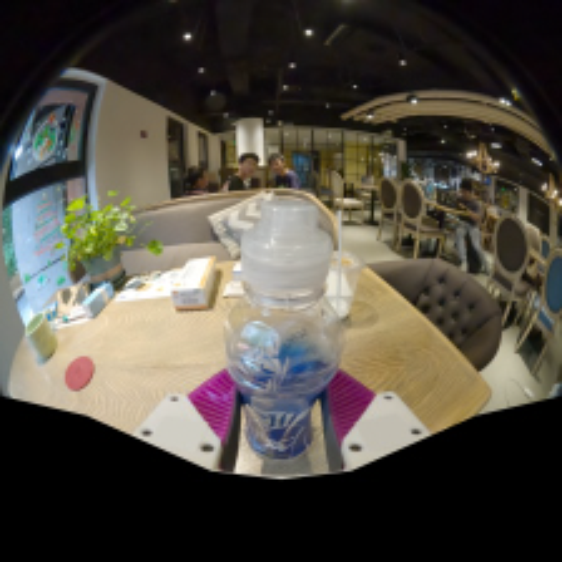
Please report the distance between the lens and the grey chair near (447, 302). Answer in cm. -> 62.5
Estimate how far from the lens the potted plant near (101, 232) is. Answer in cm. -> 42.5
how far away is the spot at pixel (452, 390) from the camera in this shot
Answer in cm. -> 20.9
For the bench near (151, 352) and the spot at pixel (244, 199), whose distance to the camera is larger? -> spot at pixel (244, 199)
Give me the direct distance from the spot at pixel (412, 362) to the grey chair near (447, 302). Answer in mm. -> 536
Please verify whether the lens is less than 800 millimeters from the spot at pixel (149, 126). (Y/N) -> N
